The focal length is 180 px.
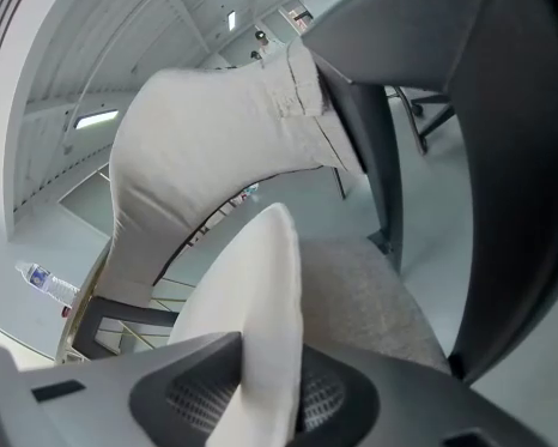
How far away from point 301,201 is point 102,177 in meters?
4.83

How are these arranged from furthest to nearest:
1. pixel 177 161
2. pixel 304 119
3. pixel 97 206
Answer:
1. pixel 97 206
2. pixel 177 161
3. pixel 304 119

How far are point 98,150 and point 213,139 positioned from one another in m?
5.58

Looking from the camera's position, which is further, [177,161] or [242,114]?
[177,161]

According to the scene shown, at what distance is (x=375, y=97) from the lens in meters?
0.08

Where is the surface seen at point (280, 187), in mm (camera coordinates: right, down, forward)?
(16, -262, 1316)

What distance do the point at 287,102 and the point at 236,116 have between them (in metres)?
0.09

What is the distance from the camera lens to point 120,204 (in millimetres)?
284

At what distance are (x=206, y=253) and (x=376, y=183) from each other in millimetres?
1644

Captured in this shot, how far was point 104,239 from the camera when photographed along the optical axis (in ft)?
8.09

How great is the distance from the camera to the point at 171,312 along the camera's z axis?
0.33 meters

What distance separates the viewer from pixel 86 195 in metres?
2.53

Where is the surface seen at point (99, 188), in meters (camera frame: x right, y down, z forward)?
(-3.961, -0.911, 2.900)

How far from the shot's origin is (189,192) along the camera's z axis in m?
0.31

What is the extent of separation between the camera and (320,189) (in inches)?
40.14

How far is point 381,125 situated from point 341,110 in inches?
1.00

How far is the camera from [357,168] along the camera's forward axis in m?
0.14

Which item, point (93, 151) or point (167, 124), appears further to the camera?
point (93, 151)

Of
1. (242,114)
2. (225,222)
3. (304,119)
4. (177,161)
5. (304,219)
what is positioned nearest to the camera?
(304,119)

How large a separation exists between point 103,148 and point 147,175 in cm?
566.8

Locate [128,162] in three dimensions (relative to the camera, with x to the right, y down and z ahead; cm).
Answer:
(-28.7, -12.9, 27.5)

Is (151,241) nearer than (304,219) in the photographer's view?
Yes

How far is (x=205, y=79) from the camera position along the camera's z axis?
0.17 meters
